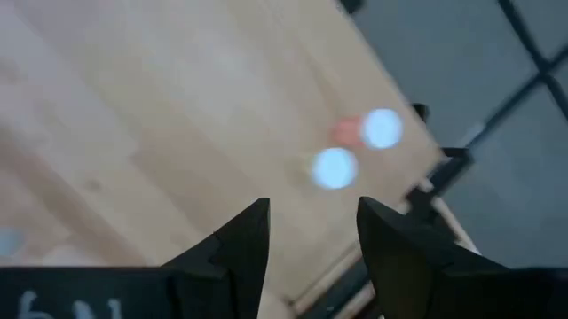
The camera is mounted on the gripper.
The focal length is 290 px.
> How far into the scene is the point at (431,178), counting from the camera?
The camera is 0.263 m from the point at (431,178).
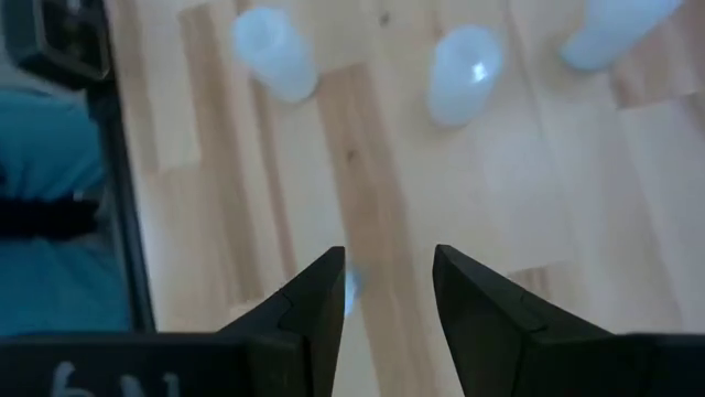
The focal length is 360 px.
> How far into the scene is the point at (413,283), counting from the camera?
The camera is 0.222 m from the point at (413,283).
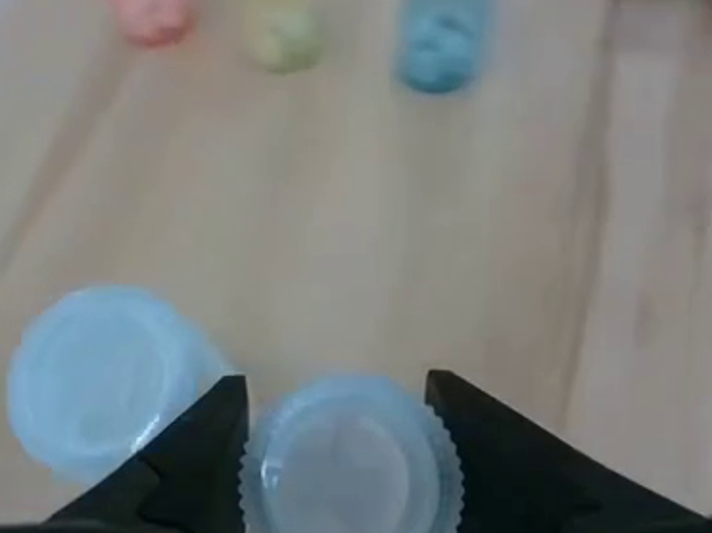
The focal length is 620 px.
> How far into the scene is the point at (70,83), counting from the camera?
The camera is 0.184 m from the point at (70,83).
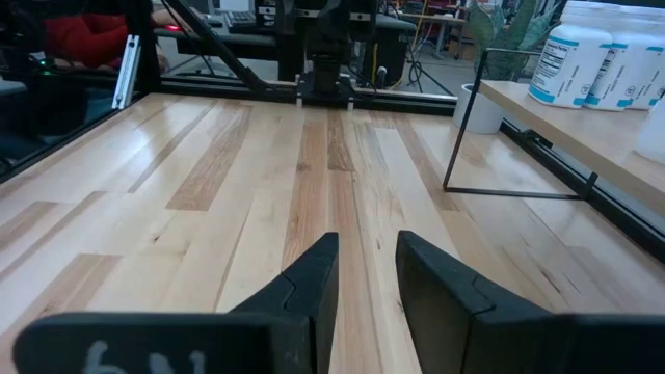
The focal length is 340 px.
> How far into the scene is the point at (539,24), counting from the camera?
The camera is 0.644 m from the point at (539,24).
